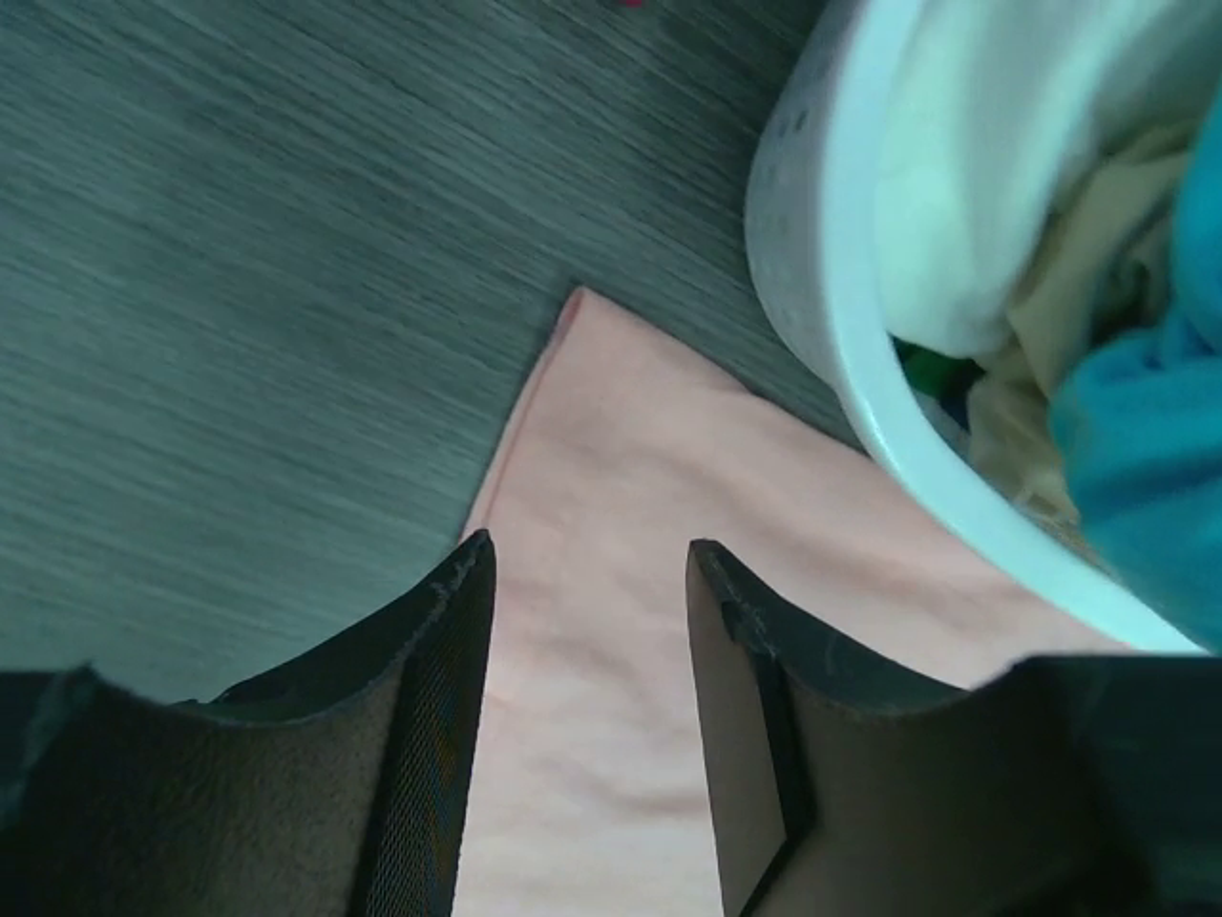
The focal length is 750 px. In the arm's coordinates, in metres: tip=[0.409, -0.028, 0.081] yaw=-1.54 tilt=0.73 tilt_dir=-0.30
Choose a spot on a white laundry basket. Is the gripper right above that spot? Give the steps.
White laundry basket: at (816, 161)
Where the gripper would land: (531, 482)
Offset right in the picture ≈ 0.031 m
Offset up in the picture ≈ 0.072 m
Picture right, in the arm's axes = (cos(yaw), sin(yaw)) = (cos(-1.54), sin(-1.54)) = (0.031, -1.000)
Picture up, in the arm's axes = (-sin(yaw), cos(yaw)) = (1.000, 0.031)
Move = offset right × picture right + offset up × picture up = 0.031 × (0.031, -1.000) + 0.072 × (1.000, 0.031) = (0.073, -0.029) m
Target = tip + move = (0.409, -0.028) + (0.073, -0.029) = (0.482, -0.057) m
Distance to move = √(0.073² + (-0.029)²) = 0.079 m
Lined up (within 0.02 m)? 0.079 ≥ 0.02, so no
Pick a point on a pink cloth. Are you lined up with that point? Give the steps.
Pink cloth: at (638, 453)
Where the gripper would land: (531, 482)
Offset right in the picture ≈ 0.031 m
Offset up in the picture ≈ 0.007 m
Picture right, in the arm's axes = (cos(yaw), sin(yaw)) = (cos(-1.54), sin(-1.54)) = (0.031, -1.000)
Picture up, in the arm's axes = (-sin(yaw), cos(yaw)) = (1.000, 0.031)
Move = offset right × picture right + offset up × picture up = 0.031 × (0.031, -1.000) + 0.007 × (1.000, 0.031) = (0.008, -0.031) m
Target = tip + move = (0.409, -0.028) + (0.008, -0.031) = (0.417, -0.059) m
Distance to move = √(0.008² + (-0.031)²) = 0.032 m
Lined up (within 0.02 m)? 0.032 ≥ 0.02, so no
